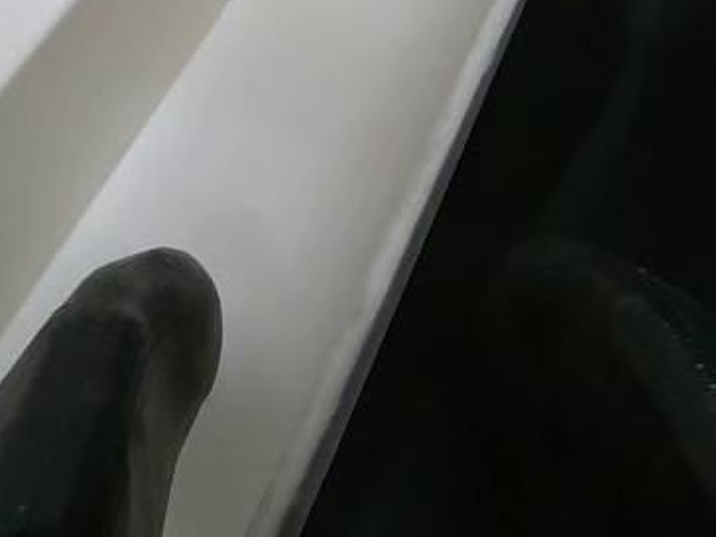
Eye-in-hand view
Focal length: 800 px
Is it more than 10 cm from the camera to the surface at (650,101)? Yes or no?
yes
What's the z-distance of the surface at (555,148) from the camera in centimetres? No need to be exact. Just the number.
15
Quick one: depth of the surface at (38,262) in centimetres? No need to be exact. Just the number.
14
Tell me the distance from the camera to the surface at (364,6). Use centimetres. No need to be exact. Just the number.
18
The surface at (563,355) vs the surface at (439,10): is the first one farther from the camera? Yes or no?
no
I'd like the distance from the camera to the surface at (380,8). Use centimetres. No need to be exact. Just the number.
18
